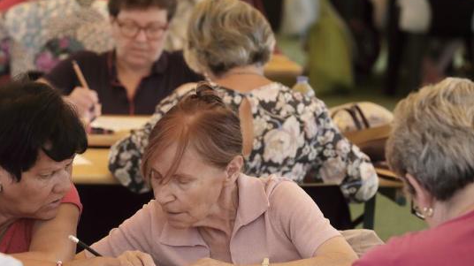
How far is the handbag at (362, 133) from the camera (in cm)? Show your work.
Edge pixels: (330, 108), (384, 160)
True size ≈ 28.4 cm
Size in the image = √((384 − 330)² + (160 − 108)²) = 75 px
Focal length ≈ 1920 px
Distance = focal length × true size ÷ size in the image = 1920 × 28.4 ÷ 75 = 727.0 cm
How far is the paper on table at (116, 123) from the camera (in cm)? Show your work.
Edge pixels: (90, 123), (145, 124)
True size ≈ 20.8 cm
Size in the image = √((145 − 90)² + (124 − 123)²) = 55 px
Distance = focal length × true size ÷ size in the image = 1920 × 20.8 ÷ 55 = 726.1 cm
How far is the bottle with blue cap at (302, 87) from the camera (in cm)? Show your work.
Edge pixels: (292, 87), (316, 95)
True size ≈ 9.1 cm
Size in the image = √((316 − 292)² + (95 − 87)²) = 25 px
Distance = focal length × true size ÷ size in the image = 1920 × 9.1 ÷ 25 = 698.9 cm
